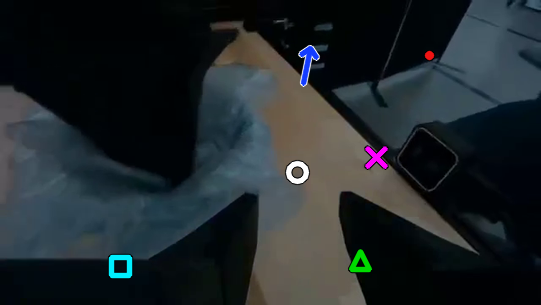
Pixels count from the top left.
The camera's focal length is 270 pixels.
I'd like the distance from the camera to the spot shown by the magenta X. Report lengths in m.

0.271 m

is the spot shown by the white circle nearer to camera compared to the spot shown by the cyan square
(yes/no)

no

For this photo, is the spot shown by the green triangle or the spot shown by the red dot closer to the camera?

the spot shown by the green triangle

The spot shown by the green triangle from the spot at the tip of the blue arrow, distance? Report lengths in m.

0.586 m

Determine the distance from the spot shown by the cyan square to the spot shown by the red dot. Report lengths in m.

2.550 m

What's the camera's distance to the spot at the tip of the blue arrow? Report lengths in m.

0.604 m

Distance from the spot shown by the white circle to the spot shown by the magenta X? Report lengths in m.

0.086 m

